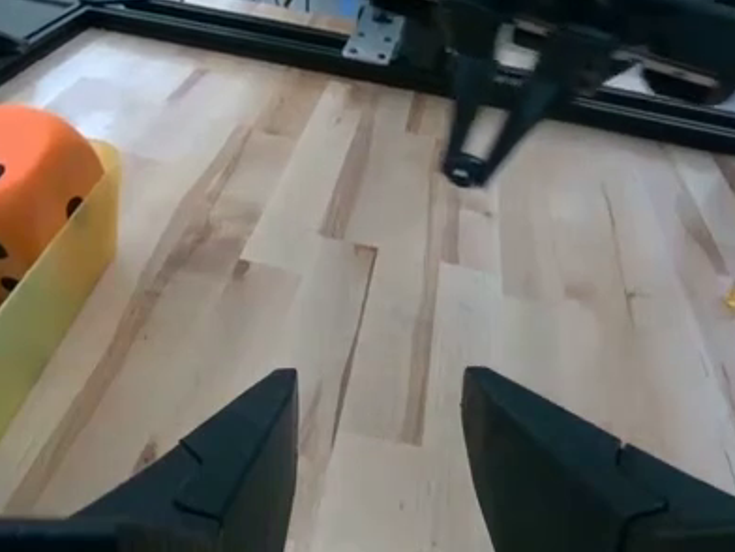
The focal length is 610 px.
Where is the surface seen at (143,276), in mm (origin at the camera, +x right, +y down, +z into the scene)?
(-140, 1, 370)

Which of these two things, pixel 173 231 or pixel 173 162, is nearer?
pixel 173 231

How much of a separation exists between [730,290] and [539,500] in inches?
17.90

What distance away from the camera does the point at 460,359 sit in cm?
36.2

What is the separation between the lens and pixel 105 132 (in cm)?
48.9

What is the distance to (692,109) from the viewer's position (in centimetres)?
67.1

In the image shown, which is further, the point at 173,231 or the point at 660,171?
the point at 660,171

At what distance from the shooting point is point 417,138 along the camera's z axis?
1.850ft

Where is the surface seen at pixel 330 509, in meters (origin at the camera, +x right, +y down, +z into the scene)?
(-0.017, 0.107, 0.277)

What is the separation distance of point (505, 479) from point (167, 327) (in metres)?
0.29

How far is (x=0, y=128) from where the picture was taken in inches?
11.94

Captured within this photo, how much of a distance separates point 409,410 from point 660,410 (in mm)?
149

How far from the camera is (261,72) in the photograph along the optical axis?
2.034ft

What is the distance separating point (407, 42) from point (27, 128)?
43.5cm

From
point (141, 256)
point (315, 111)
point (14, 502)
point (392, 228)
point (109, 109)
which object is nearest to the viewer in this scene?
point (14, 502)

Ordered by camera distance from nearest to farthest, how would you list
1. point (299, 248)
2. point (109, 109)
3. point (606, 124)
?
1. point (299, 248)
2. point (109, 109)
3. point (606, 124)

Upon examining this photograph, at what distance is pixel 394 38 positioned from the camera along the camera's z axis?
2.152 ft

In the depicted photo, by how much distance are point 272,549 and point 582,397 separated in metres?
0.31

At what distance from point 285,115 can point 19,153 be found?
297 millimetres

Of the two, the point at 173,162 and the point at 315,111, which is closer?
the point at 173,162

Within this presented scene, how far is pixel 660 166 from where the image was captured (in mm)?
600

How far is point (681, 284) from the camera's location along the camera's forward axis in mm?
455

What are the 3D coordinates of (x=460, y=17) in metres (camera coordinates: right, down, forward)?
(0.042, -0.119, 0.285)
